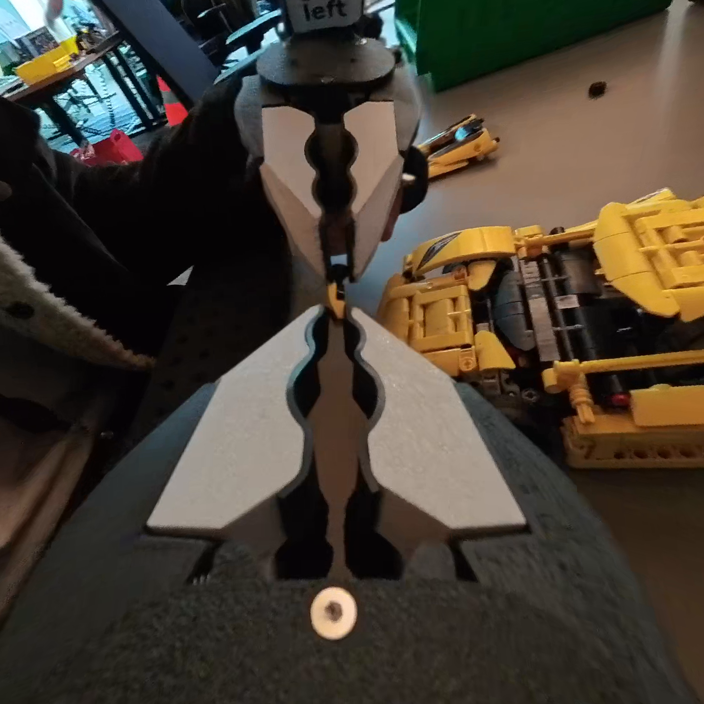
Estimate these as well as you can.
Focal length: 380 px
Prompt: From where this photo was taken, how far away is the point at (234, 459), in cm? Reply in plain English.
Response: Measured from the camera, the point at (234, 459) is 7.5 centimeters away.

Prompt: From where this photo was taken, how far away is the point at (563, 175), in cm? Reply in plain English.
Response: Measured from the camera, the point at (563, 175) is 31.4 centimeters away.

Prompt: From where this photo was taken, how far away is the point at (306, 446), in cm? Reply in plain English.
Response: Measured from the camera, the point at (306, 446) is 7.8 centimeters away.

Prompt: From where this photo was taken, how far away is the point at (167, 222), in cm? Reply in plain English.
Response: Measured from the camera, the point at (167, 222) is 33.2 centimeters away.

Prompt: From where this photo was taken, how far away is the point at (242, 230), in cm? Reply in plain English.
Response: Measured from the camera, the point at (242, 230) is 33.9 centimeters away.

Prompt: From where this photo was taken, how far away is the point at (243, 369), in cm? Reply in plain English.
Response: Measured from the camera, the point at (243, 369) is 10.0 centimeters away.

